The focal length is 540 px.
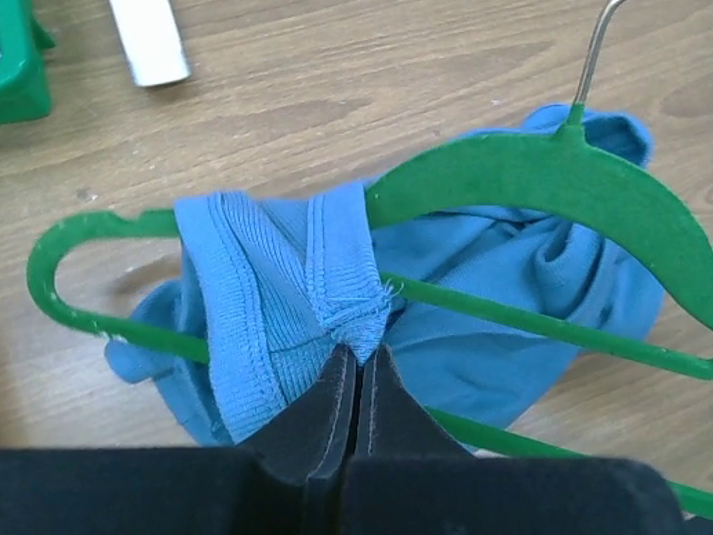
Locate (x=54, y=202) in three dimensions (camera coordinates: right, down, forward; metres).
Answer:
(-0.171, -0.037, 0.316)

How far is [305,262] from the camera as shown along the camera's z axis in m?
0.171

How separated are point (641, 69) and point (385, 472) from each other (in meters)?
0.416

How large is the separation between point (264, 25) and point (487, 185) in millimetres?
240

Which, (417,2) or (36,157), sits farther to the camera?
(417,2)

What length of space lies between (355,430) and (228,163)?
267 millimetres

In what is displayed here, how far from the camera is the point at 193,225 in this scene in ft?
0.589

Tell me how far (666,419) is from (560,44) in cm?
25.9

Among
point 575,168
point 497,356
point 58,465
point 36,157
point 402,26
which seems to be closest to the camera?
point 58,465

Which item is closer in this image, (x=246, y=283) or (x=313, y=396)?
(x=313, y=396)

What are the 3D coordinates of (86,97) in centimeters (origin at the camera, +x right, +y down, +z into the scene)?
(-15.8, -9.9, 32.7)

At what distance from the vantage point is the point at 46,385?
300 millimetres

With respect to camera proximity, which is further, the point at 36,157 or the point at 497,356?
the point at 36,157

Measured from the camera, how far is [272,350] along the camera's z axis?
0.155 meters

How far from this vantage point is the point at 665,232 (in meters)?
0.157

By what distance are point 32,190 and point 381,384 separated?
0.286m

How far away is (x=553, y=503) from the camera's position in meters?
0.031

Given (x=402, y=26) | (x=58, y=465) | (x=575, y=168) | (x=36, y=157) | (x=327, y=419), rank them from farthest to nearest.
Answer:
(x=402, y=26) → (x=36, y=157) → (x=575, y=168) → (x=327, y=419) → (x=58, y=465)

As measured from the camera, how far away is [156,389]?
0.991ft

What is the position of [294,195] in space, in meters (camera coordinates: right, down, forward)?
(-0.037, -0.043, 0.329)

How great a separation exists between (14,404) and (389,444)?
29.2 centimetres

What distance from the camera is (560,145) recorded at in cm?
15.4

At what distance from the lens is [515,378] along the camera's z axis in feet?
0.975
